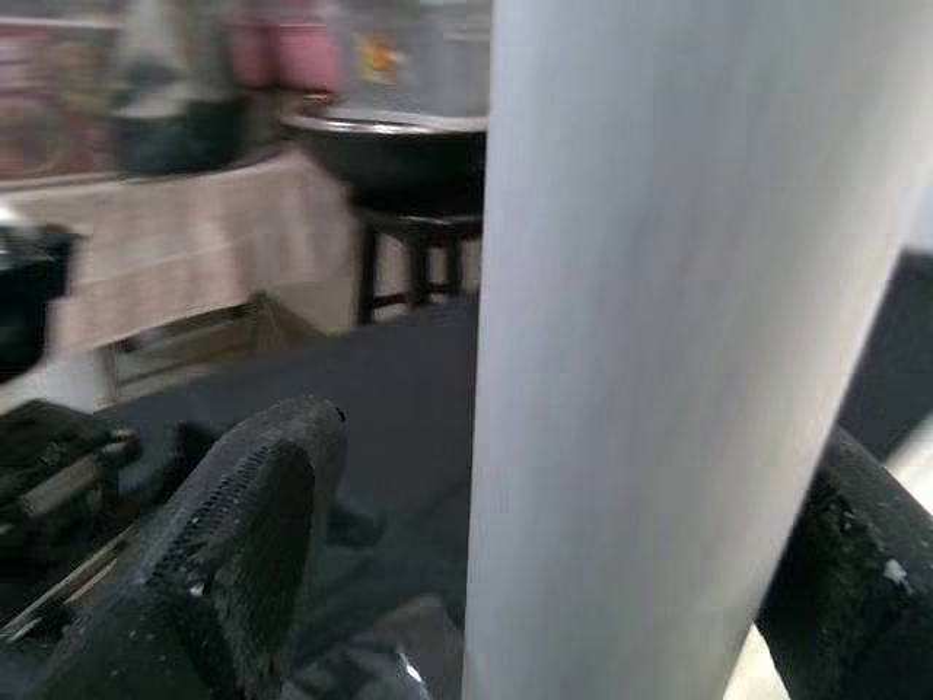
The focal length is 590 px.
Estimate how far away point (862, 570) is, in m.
0.061
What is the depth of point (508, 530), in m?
0.061
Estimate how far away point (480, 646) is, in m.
0.071
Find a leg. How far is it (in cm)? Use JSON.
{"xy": [687, 334], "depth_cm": 4.7}
